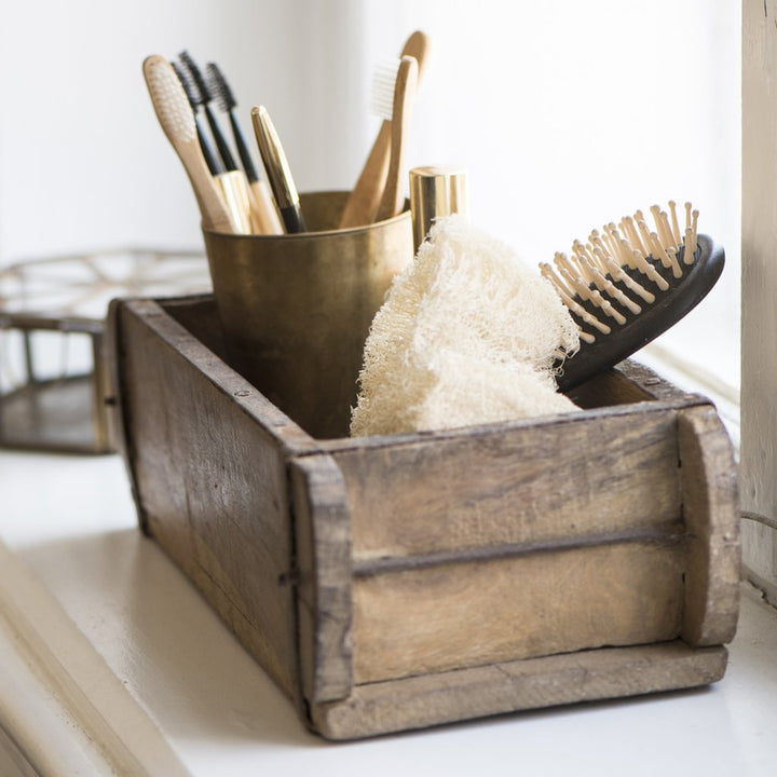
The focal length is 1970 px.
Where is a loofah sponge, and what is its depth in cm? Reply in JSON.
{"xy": [463, 339], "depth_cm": 70.3}
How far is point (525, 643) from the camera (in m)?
0.688
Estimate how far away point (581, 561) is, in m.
0.684
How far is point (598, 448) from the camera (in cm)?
67.5
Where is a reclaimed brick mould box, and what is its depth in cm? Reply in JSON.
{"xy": [433, 537], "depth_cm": 67.1}
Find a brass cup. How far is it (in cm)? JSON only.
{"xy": [307, 307], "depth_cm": 78.4}
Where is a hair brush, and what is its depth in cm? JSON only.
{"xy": [630, 286], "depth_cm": 72.3}
